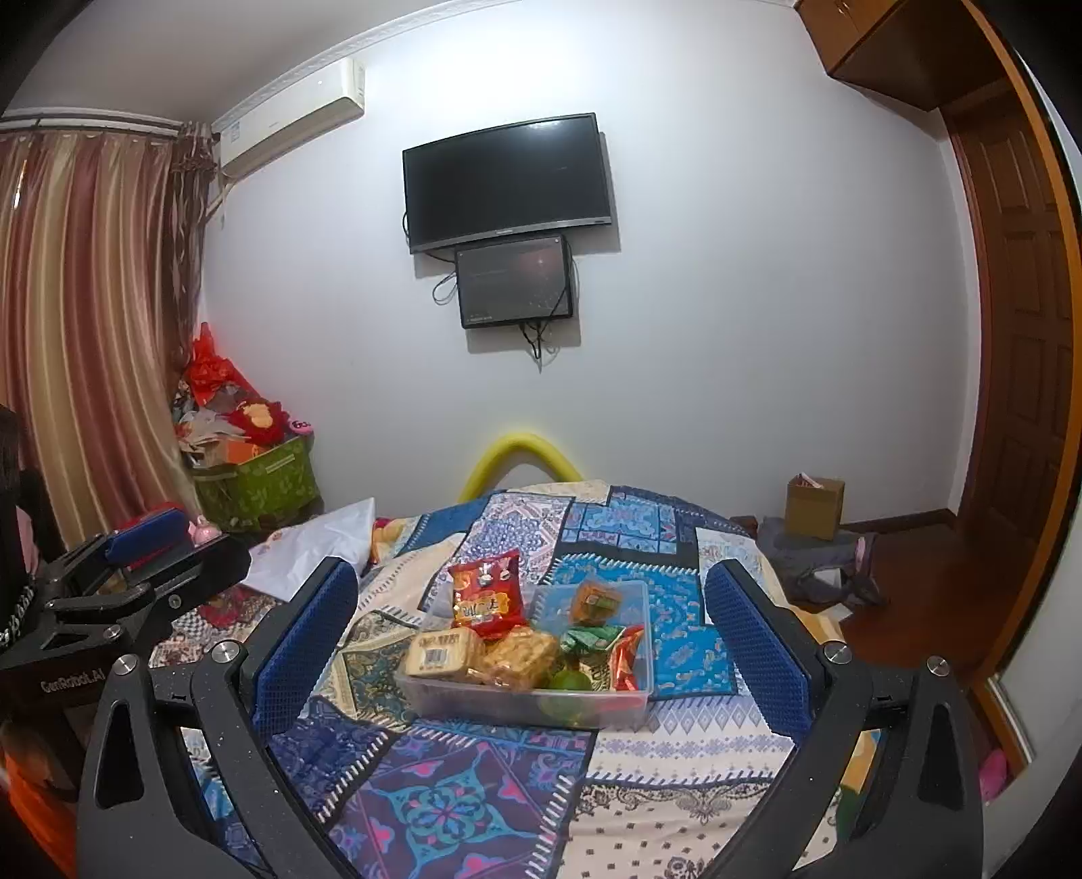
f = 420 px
Query: Pulling the cardboard box at <815, 506> to centre it in the picture: is the trailing edge its right or left side?
Result: Right
Query: Looking at this photo directly, which side of the picture is the white plastic bag at <312, 548> on, left or right?
Result: Left
Query: If the cardboard box at <815, 506> were laid flat and centered on top of the red snack bag at <487, 596>, would it overhang the edges?
Result: Yes
